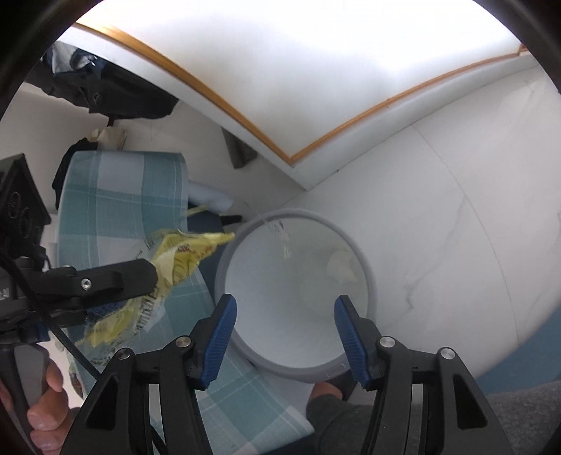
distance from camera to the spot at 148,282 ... 0.098 m
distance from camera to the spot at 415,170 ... 0.379 m
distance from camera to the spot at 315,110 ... 0.263 m
